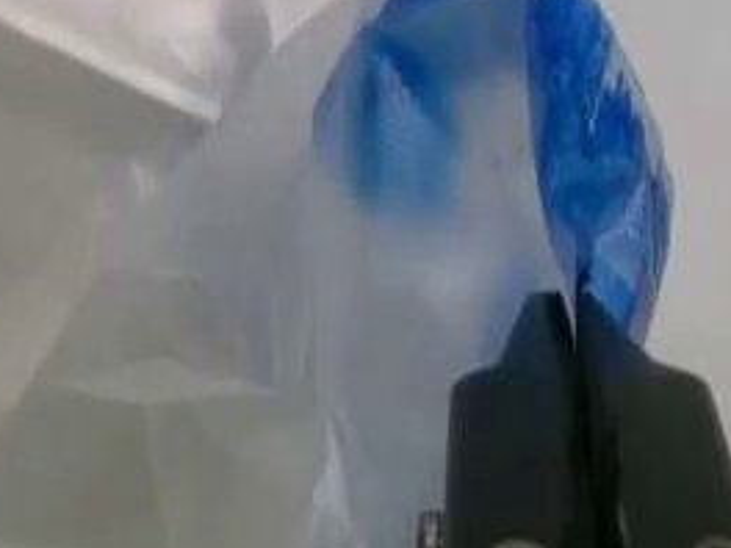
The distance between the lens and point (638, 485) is 94 mm.
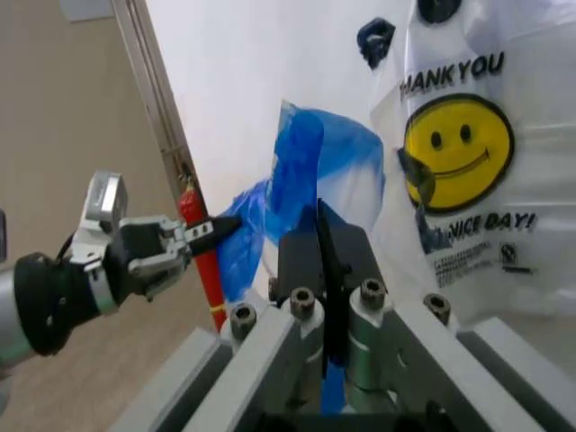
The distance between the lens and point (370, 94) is 495 mm.
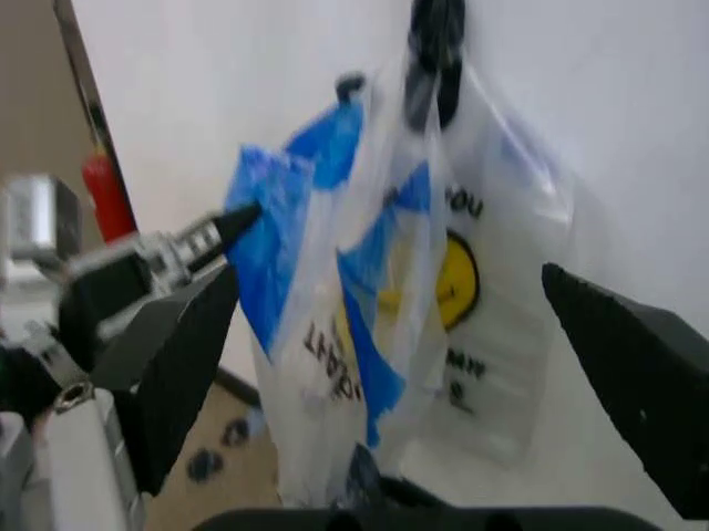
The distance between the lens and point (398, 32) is 389 mm.
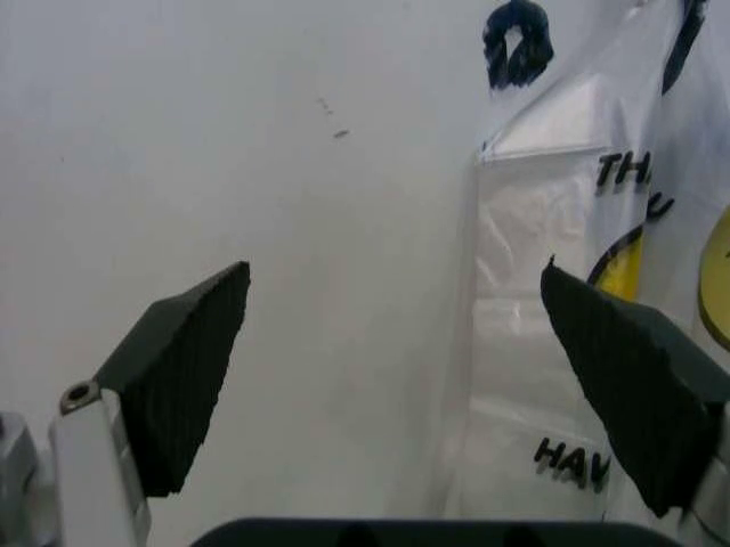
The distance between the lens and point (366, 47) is 286 mm.
